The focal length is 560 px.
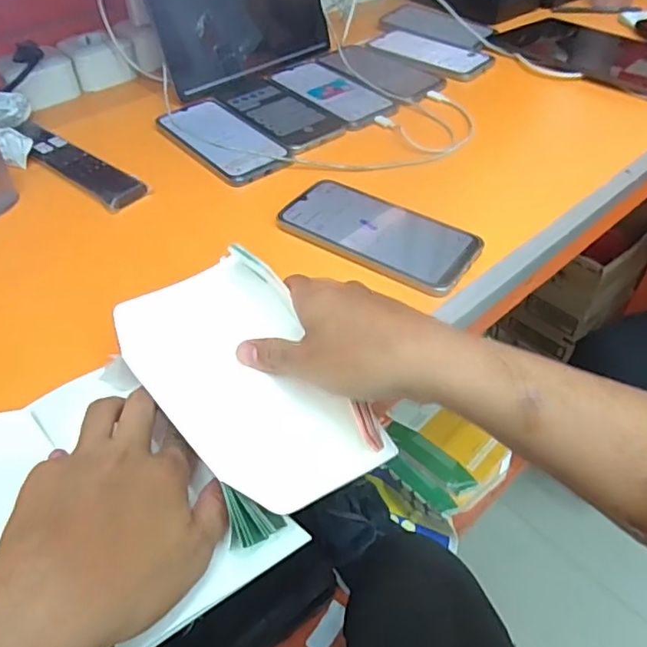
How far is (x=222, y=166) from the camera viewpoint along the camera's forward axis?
1.868ft

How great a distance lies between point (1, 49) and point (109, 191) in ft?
1.028

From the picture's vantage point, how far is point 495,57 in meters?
0.750

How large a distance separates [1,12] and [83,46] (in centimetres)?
10.1

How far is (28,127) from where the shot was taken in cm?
61.2

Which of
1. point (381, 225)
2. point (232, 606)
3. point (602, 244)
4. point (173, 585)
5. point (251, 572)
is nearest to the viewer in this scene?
point (173, 585)

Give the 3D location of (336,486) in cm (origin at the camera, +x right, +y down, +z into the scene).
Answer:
(0.7, 8.7, 30.2)

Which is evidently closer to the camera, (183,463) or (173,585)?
(173,585)

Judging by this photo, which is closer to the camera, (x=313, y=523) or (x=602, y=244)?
(x=313, y=523)

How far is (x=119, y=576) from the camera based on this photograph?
0.231m

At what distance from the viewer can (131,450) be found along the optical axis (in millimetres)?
293

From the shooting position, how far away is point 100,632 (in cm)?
22.1

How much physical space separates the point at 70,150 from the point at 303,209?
0.278m

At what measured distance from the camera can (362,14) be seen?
34.91 inches

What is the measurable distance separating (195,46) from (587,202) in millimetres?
491

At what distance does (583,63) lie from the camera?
0.956m

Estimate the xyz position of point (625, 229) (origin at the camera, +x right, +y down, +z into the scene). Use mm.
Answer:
(595, -185, 1103)

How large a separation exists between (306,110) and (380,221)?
0.771ft

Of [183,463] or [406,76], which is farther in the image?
[406,76]

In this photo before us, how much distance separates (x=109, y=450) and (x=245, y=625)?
24.11 inches

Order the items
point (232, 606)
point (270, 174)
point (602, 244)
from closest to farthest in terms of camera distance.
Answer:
point (270, 174), point (232, 606), point (602, 244)

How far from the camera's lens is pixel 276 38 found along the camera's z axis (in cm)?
73.4

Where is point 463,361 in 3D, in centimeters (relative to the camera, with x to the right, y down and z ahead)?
(6.7, 1.8, 27.0)
